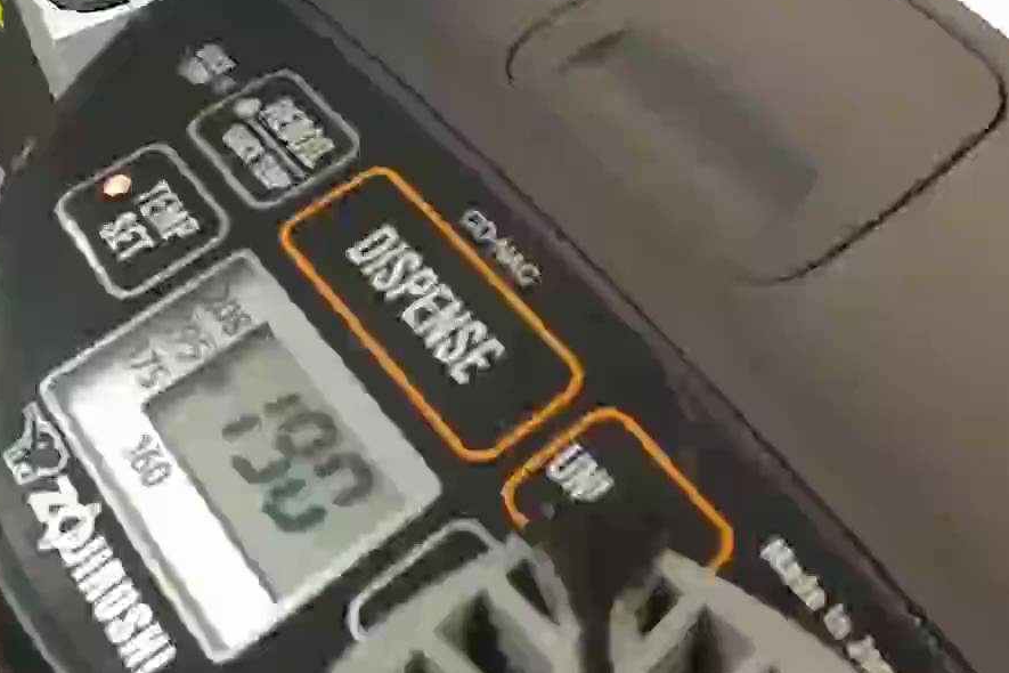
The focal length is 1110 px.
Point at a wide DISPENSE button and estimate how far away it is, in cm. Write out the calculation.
Location: (417, 294)
Endpoints: (372, 357), (486, 260)
Apparent span = √((486 − 372)² + (357 − 260)²) = 150 px
Real span ≈ 1.9 cm
Distance from the camera = focal length × real span ÷ apparent span = 1110 × 1.9 ÷ 150 = 14.1 cm
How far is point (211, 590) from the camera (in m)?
0.12
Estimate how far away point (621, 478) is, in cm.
12.7
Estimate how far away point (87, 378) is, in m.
0.13
